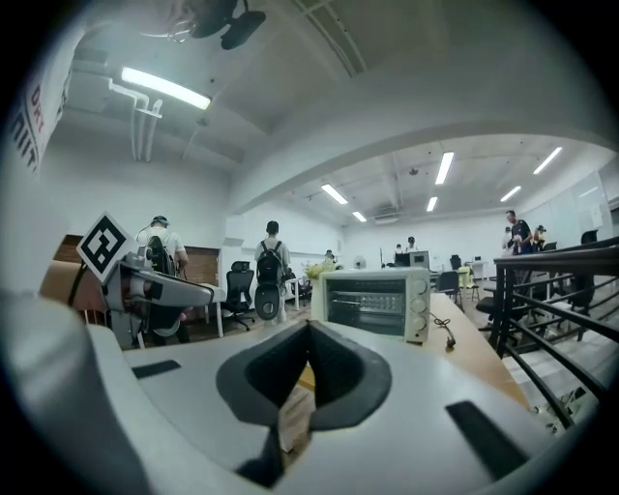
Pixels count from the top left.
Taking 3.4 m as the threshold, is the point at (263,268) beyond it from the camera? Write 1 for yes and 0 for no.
0
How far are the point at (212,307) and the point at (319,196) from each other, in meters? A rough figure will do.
About 4.1 m
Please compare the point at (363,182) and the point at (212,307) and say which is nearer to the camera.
The point at (212,307)
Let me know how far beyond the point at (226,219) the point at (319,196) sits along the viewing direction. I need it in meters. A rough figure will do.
About 2.0 m
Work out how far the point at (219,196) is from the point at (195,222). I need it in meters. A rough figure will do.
About 0.7 m
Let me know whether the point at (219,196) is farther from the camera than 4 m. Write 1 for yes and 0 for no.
0
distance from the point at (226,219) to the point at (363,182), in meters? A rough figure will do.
About 3.7 m
